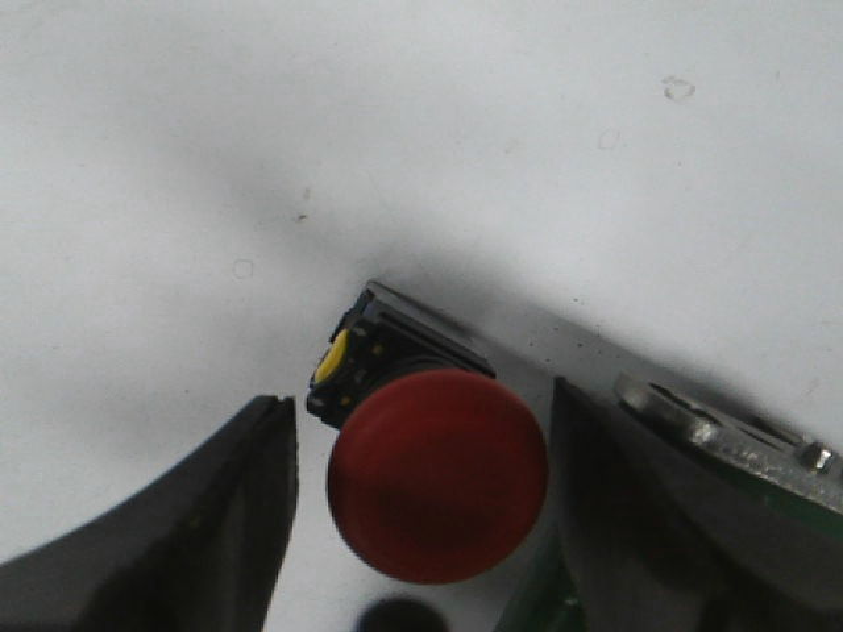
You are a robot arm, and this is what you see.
Does a 0.021 metres opening suffice to grasp the red button at pixel 437,470 across its width? Answer: no
Tell me how far it is between the yellow button at pixel 335,356 and the red button at pixel 437,470. Give it in metres. Reply in plain English. Answer: distance from the yellow button at pixel 335,356 to the red button at pixel 437,470 is roughly 0.044 metres
Order the red button at pixel 437,470 and the yellow button at pixel 335,356 by distance to the camera: which is closest? Reply in plain English. Answer: Between the red button at pixel 437,470 and the yellow button at pixel 335,356, the one more in the foreground is the red button.
